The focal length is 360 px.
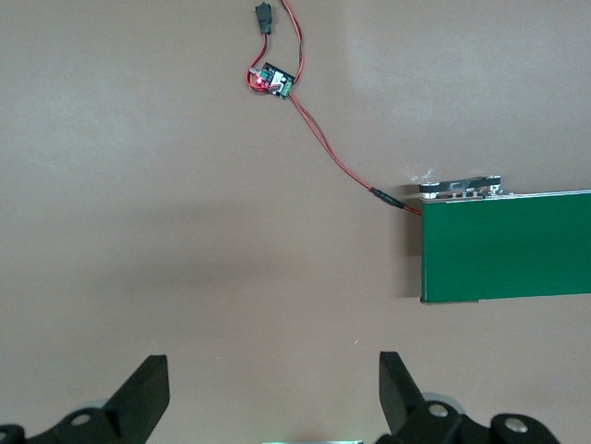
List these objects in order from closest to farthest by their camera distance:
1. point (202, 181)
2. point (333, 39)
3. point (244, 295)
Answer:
point (333, 39), point (202, 181), point (244, 295)

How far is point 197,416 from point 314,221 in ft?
1.437

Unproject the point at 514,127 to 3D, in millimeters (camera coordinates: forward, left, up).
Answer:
(529, -323, 147)

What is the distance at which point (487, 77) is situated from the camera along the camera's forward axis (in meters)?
0.515

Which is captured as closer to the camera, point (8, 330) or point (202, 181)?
point (202, 181)

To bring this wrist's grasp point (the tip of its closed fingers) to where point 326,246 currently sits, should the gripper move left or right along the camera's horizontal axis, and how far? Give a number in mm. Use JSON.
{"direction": "right", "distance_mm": 56}

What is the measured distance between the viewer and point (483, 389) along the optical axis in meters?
0.633

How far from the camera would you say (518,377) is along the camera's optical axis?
0.625 m

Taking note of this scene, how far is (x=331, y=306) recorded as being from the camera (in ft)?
1.998

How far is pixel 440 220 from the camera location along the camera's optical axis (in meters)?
0.498

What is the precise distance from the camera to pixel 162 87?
539mm

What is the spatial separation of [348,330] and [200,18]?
1.780 ft

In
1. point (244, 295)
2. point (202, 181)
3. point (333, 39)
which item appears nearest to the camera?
point (333, 39)

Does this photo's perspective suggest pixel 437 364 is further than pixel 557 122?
Yes

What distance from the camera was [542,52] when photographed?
0.504 meters

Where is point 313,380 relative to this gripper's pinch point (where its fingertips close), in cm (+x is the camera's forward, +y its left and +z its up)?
(47.9, -3.7, -21.6)

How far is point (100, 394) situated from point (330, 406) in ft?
1.426

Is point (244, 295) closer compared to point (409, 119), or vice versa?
point (409, 119)

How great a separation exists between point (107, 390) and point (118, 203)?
0.362 meters

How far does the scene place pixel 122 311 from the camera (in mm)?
629

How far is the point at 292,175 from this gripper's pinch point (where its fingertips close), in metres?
0.421

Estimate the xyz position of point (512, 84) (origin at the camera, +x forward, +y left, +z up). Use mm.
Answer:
(516, -312, 206)

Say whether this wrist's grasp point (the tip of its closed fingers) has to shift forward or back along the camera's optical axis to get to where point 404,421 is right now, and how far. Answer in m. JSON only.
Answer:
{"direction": "back", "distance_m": 0.053}

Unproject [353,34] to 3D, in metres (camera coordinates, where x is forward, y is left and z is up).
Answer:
(0.510, -0.079, 0.274)

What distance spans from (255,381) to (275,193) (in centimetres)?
34.6

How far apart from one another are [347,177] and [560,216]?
298 millimetres

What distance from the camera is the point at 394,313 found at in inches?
23.90
